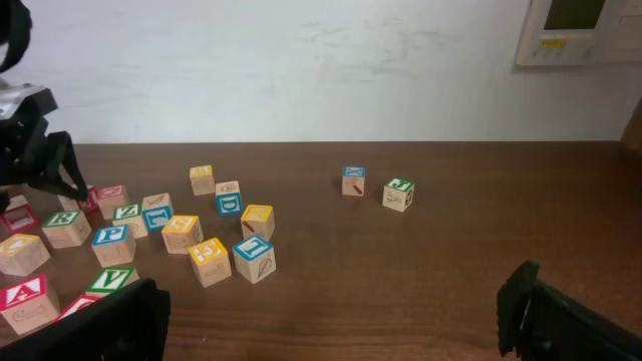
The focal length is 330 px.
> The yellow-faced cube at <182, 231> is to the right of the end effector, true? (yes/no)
no
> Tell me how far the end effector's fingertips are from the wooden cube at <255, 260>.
23.0 centimetres
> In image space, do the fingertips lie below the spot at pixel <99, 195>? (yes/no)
yes
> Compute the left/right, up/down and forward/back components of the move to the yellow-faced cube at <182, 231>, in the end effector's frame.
left: 14.8 centimetres, down: 12.5 centimetres, forward: 22.2 centimetres
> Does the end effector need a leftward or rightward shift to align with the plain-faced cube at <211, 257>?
left
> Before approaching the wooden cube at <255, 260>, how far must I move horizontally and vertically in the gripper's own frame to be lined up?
left: 6.1 centimetres, down: 12.9 centimetres
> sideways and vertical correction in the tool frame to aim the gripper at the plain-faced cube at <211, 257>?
left: 10.4 centimetres, down: 12.7 centimetres
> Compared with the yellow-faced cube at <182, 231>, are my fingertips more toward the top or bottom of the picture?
bottom
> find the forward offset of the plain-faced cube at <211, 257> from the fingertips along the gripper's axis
18.1 centimetres
